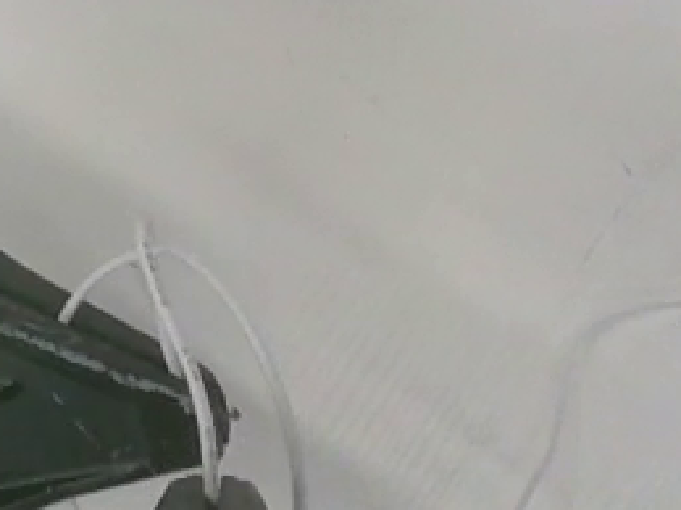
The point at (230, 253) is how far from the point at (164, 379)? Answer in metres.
0.183

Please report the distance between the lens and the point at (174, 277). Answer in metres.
0.356

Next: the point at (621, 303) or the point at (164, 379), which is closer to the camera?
point at (164, 379)

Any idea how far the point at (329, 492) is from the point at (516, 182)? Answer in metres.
0.112

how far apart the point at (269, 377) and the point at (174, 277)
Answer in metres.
0.056

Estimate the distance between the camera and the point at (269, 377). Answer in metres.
0.325

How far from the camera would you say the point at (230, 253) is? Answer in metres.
0.353

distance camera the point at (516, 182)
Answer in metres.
0.333

